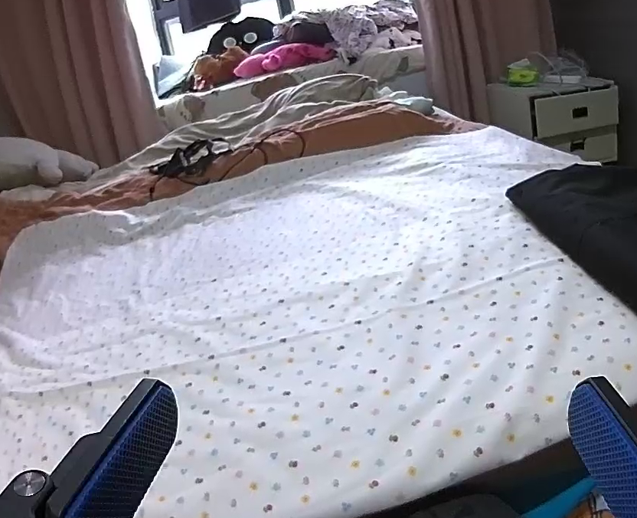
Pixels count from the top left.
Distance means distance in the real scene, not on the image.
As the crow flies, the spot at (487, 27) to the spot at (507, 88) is 0.30 m.
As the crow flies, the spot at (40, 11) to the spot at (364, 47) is 1.47 m.
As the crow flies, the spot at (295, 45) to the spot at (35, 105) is 1.23 m.
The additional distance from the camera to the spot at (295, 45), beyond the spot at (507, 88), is 0.30 m.
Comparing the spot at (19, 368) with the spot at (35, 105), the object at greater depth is the spot at (35, 105).
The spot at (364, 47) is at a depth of 1.94 m.
